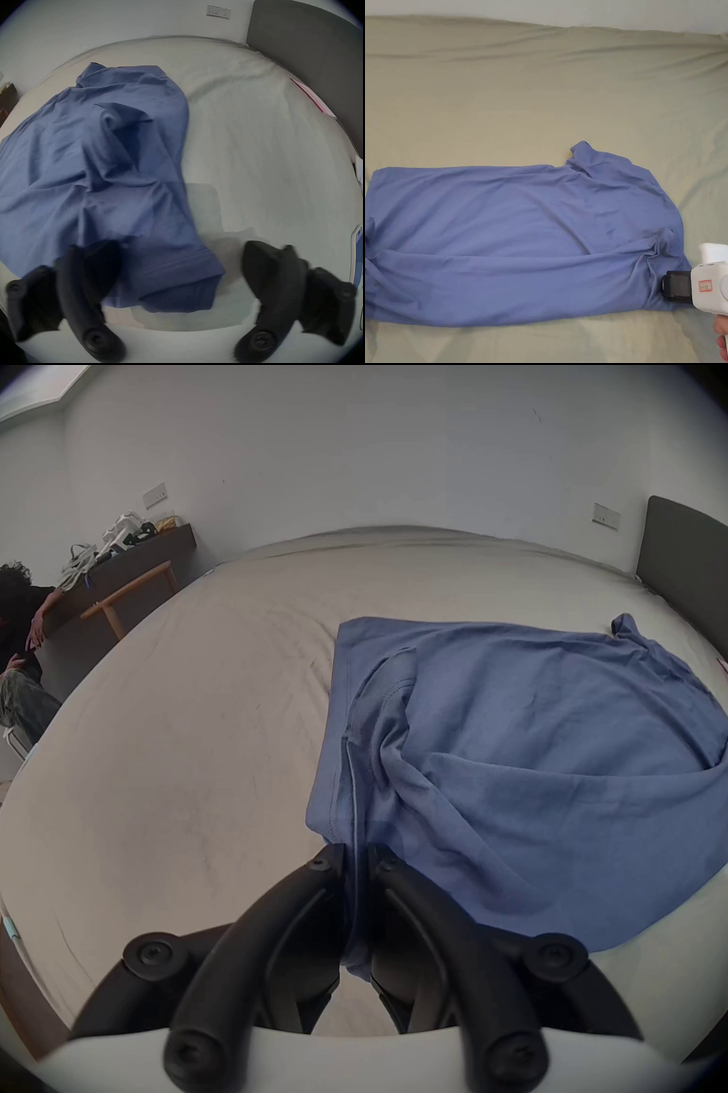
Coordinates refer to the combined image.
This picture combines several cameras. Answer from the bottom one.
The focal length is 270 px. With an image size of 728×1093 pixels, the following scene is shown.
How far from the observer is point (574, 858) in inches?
5.12

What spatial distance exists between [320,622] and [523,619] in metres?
0.319

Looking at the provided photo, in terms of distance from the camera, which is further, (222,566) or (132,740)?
(222,566)

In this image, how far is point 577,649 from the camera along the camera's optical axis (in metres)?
0.268

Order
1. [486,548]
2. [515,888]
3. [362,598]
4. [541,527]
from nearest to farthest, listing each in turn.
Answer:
[515,888] < [362,598] < [486,548] < [541,527]

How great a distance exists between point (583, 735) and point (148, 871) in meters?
0.389

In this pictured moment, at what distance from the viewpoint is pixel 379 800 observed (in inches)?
6.37

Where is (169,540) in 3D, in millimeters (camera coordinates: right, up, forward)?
(-900, 889, 827)

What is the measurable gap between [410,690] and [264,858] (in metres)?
0.177

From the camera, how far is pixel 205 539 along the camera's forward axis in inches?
38.94

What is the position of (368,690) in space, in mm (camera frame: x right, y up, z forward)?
(4, 34, 236)

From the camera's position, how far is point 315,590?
1.553 ft

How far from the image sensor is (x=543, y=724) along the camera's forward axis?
200 mm

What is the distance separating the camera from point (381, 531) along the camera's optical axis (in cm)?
88.1

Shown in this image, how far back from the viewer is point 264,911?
0.199 feet

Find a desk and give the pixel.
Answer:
[122, 571]

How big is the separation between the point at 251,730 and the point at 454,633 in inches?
9.59

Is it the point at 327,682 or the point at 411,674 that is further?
the point at 327,682

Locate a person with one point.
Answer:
[2, 657]
